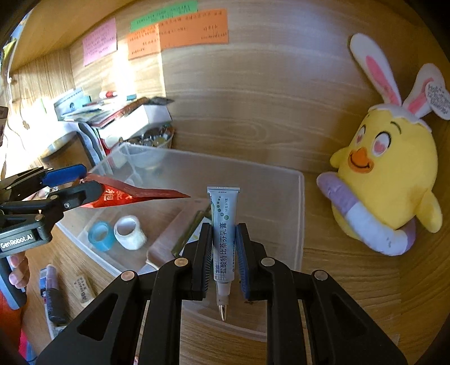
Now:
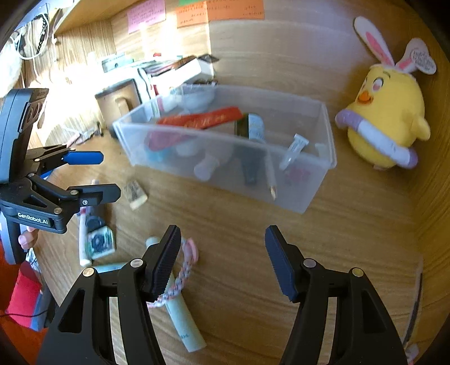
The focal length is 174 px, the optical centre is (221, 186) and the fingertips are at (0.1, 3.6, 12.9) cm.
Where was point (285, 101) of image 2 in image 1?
[252, 169]
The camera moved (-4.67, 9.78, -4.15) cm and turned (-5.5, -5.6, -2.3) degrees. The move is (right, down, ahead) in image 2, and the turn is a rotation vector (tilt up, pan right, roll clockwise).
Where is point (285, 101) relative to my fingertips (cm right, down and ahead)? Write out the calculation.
In image 1: (252, 169)
Lens distortion: too large to triangulate
Depth ≈ 23.1 cm
Right of the camera ≈ 9.7 cm
Down from the camera ≈ -13.0 cm
From the fingertips = (right, down, depth) − fingertips = (9.7, -13.0, 23.1) − (0.1, 3.6, 12.9) = (9.6, -16.6, 10.2) cm
Would closing now pinch that exact spot? no
